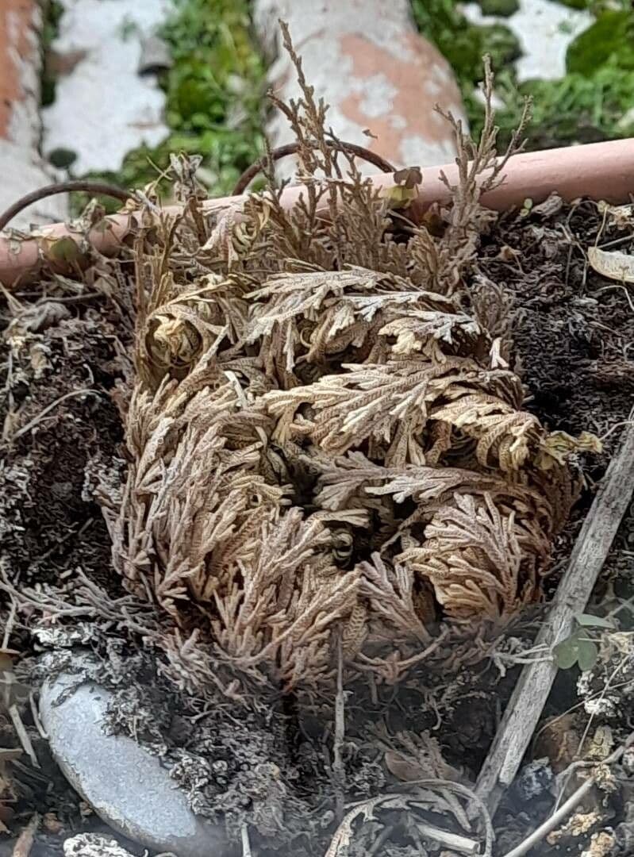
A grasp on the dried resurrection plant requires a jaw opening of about 7 centimeters.
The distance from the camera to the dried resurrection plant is 23 centimeters.
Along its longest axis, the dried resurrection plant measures 10 centimeters.
